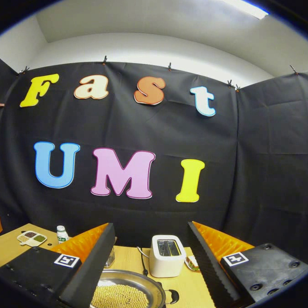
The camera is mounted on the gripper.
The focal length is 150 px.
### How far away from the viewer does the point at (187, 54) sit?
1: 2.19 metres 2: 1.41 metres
2

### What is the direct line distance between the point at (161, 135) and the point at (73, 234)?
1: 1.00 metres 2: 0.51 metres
1

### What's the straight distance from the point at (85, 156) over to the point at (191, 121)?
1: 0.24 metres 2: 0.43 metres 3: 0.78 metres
3

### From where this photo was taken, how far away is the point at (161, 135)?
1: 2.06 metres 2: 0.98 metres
2

